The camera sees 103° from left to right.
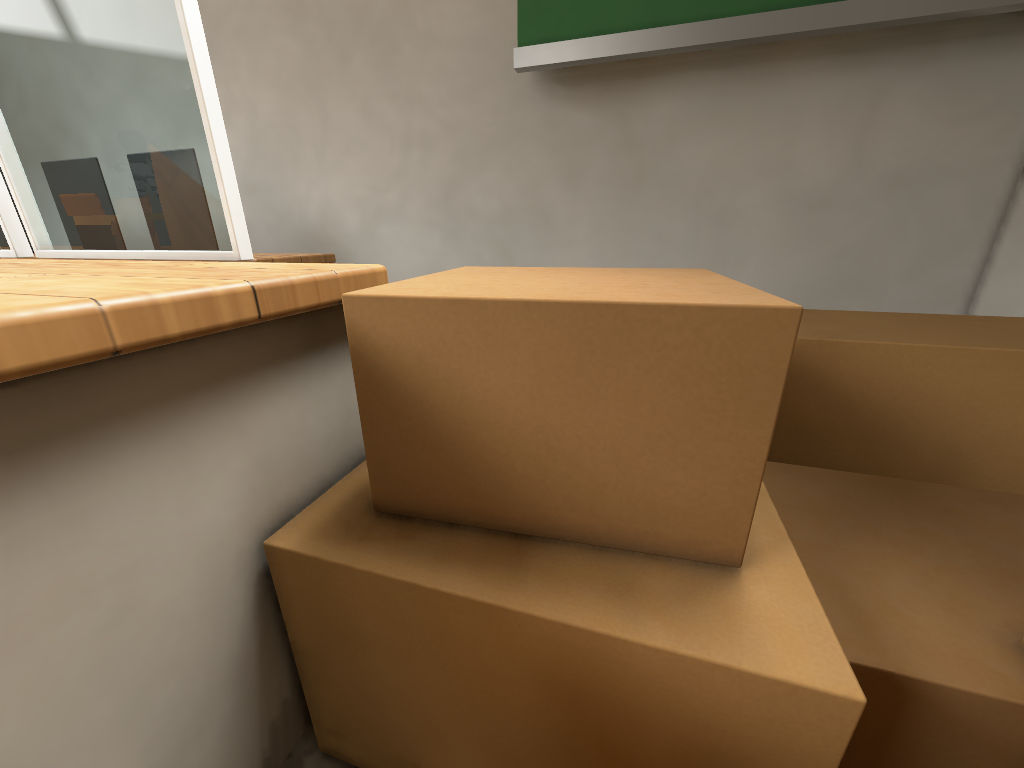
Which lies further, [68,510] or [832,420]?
[832,420]

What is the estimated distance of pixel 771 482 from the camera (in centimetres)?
82.0

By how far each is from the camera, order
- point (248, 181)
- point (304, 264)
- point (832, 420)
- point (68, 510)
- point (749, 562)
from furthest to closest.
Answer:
point (248, 181)
point (832, 420)
point (304, 264)
point (749, 562)
point (68, 510)

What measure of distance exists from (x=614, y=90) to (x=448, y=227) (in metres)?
0.873

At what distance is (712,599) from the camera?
1.489 ft

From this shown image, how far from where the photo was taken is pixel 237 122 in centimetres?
206.1

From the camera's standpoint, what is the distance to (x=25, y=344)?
0.944 ft

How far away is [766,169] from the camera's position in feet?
4.894

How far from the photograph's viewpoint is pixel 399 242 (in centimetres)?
201.8

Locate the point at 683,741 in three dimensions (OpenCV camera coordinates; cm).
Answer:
(18.4, 38.4, 43.5)

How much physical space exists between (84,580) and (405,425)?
0.326 m

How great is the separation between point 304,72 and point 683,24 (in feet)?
5.397

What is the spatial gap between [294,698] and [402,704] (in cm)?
21.0

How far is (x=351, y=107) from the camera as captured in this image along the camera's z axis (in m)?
1.865

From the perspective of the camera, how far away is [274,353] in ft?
1.795

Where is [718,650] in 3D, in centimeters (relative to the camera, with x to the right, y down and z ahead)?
(20.3, 26.2, 39.8)

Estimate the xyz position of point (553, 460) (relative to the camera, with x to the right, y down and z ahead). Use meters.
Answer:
(0.051, 0.095, 0.502)

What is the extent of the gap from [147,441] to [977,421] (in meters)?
1.509

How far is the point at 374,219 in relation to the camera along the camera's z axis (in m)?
2.016

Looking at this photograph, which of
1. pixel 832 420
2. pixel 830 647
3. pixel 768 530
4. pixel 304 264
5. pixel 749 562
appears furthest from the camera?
pixel 832 420

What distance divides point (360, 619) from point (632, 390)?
0.459 metres

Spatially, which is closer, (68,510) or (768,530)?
(68,510)

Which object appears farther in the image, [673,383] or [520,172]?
[520,172]
